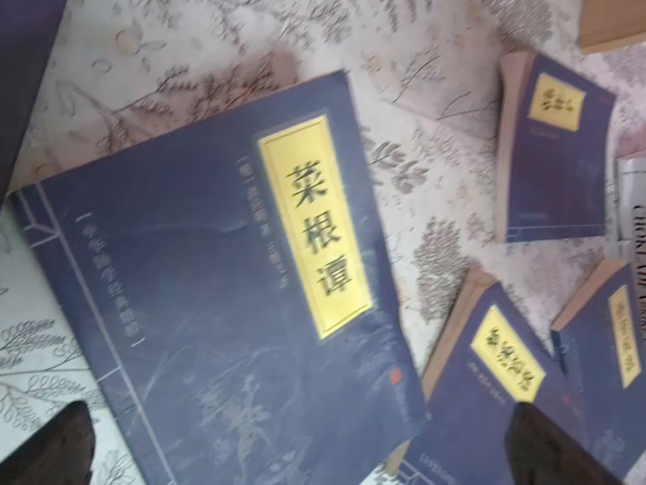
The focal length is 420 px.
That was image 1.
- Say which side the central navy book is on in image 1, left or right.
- Left
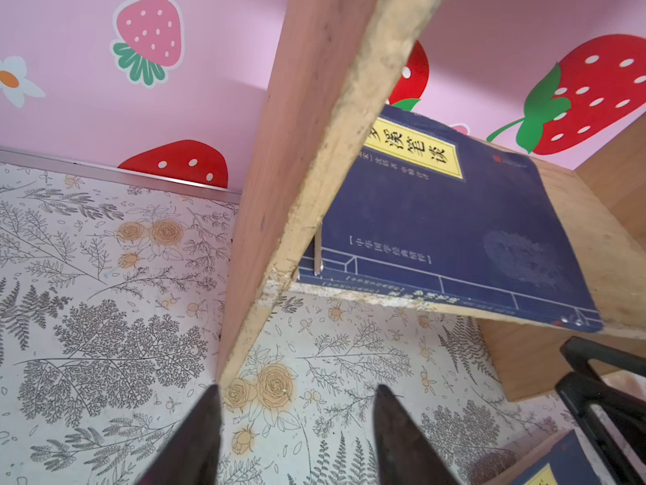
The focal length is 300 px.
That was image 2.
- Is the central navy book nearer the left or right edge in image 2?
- Right
